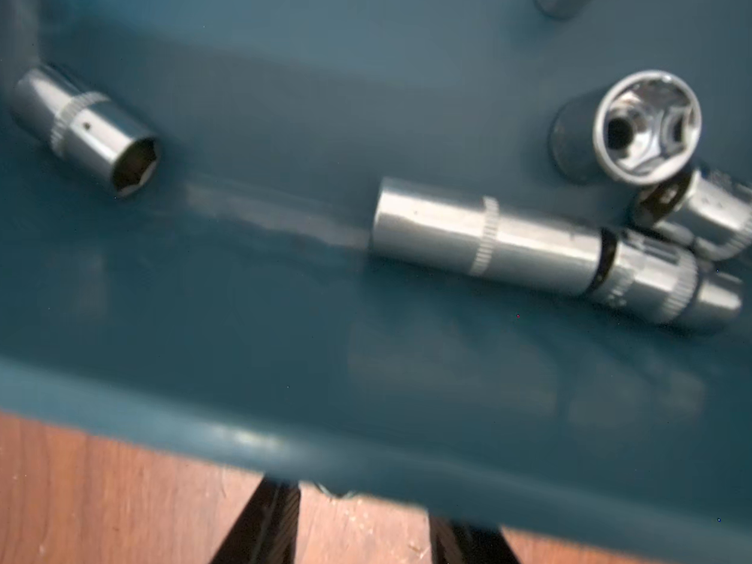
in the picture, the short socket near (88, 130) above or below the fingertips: above
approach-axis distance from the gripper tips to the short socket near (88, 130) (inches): 1
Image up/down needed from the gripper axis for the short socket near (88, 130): up
